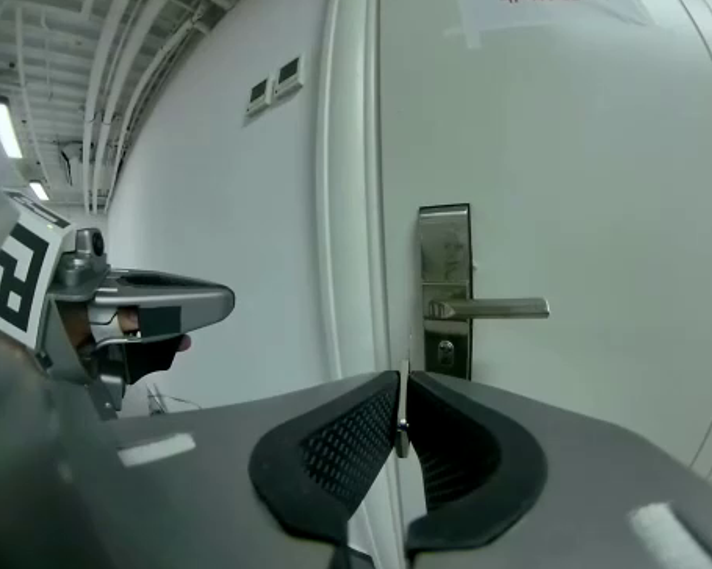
**Question:** Is there a key in this image?
**Answer:** Yes.

**Question:** Give the depth of the spot at pixel 551,343 relative to the camera. Give it in inches. Number only.
**Answer:** 9.0

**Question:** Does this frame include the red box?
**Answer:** No.

